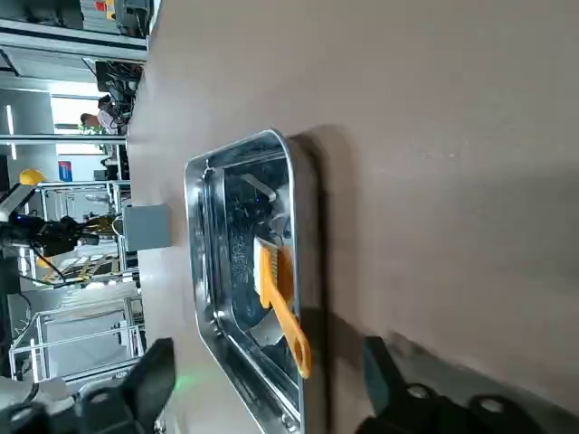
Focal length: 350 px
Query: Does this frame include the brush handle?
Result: yes
